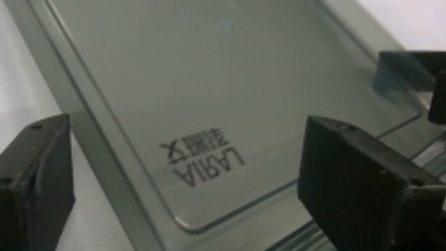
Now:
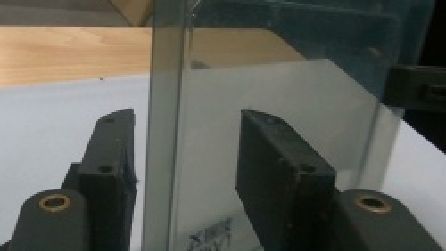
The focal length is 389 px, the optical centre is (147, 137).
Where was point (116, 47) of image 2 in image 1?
out of view
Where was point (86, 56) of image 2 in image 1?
out of view
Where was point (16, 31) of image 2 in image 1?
out of view
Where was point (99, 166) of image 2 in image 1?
on the gripper
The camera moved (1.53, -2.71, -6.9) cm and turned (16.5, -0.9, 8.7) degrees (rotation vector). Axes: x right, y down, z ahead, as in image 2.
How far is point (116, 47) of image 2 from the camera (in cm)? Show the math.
Same point in image 1: out of view, so can't triangulate
Depth ≈ 39.2 cm
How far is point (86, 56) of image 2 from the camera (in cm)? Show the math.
Same point in image 1: out of view, so can't triangulate
Depth ≈ 35.7 cm
